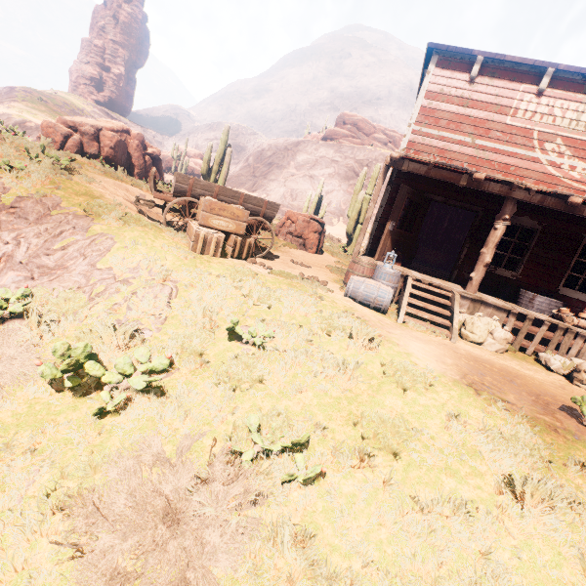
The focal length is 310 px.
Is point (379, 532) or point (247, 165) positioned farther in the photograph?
point (247, 165)

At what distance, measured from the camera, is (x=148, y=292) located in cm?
528

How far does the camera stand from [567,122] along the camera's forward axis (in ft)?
27.3

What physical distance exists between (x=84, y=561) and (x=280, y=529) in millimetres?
1354

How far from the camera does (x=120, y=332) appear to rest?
14.0 ft

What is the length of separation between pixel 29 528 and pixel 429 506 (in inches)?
128

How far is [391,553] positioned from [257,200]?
7.62 meters

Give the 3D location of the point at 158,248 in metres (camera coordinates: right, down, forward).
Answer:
(-2.68, -0.89, 6.25)

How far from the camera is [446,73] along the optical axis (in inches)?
351

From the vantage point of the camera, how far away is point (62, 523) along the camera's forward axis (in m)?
2.50

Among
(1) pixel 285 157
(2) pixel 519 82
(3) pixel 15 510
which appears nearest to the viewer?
(3) pixel 15 510

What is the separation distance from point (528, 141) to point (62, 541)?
474 inches

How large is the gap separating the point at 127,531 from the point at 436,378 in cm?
411

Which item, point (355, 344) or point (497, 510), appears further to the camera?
point (355, 344)

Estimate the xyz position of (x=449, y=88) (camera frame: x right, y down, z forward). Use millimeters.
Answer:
(4540, -5929, 8958)

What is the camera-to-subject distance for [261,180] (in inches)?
1820

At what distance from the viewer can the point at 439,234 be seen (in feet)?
55.1

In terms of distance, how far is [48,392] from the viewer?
351cm

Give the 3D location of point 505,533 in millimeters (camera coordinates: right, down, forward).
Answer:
(1912, 2164, 2822)

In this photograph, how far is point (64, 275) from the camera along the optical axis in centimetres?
534

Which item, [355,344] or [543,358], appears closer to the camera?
[355,344]

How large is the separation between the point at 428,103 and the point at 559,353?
7.67m

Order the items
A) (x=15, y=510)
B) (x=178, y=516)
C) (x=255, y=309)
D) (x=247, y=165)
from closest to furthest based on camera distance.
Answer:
(x=178, y=516)
(x=15, y=510)
(x=255, y=309)
(x=247, y=165)
